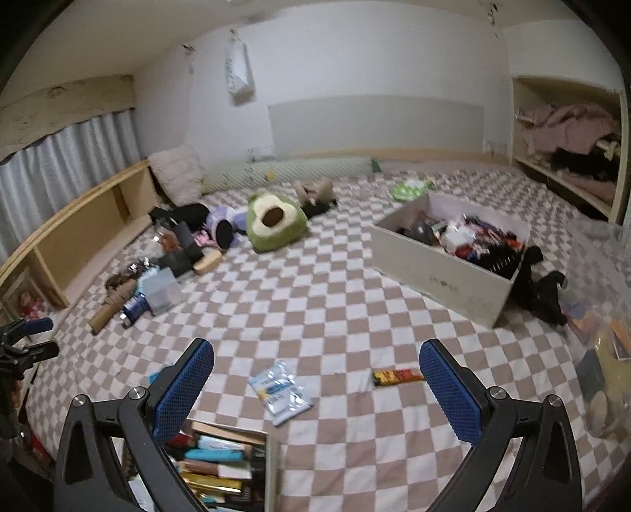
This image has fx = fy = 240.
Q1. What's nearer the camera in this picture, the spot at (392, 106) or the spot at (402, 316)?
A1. spot at (402, 316)

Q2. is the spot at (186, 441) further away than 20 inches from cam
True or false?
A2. False.

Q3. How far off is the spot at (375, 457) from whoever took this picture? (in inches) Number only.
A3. 9.3

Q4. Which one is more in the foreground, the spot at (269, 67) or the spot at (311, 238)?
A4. spot at (311, 238)

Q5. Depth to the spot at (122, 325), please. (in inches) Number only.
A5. 18.7

